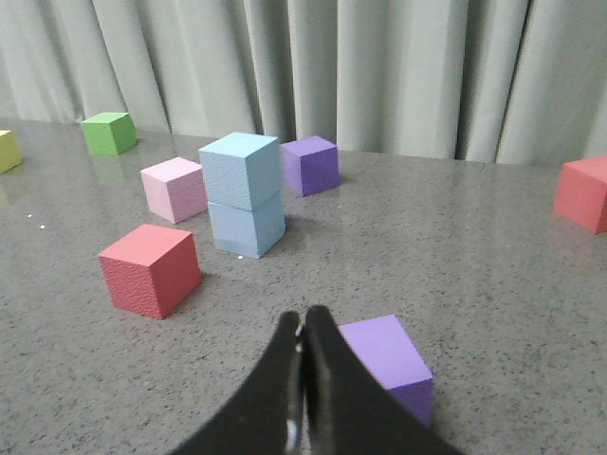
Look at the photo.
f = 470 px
pixel (123, 160) observed depth: 0.823 meters.
nearer of pixel (563, 320) and pixel (299, 328): Pixel (299, 328).
closer to camera (pixel (410, 261) vs pixel (107, 441)): Pixel (107, 441).
spatial distance pixel (190, 248) to pixel (299, 328): 0.375 meters.
measured depth of pixel (460, 38): 0.649 meters.
pixel (190, 248) distance from viewpoint: 0.459 meters.
